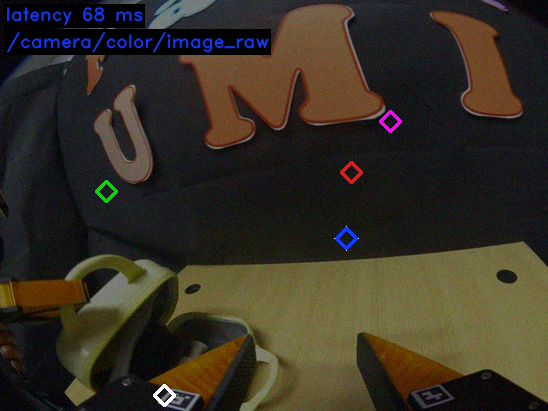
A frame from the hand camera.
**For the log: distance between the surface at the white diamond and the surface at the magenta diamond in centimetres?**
44.6

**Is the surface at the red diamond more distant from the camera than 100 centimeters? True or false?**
False.

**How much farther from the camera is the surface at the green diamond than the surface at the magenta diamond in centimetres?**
30.1

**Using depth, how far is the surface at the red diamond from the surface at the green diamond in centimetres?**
72.9

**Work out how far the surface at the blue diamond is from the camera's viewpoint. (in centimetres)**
50.9

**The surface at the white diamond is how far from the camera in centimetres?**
5.6

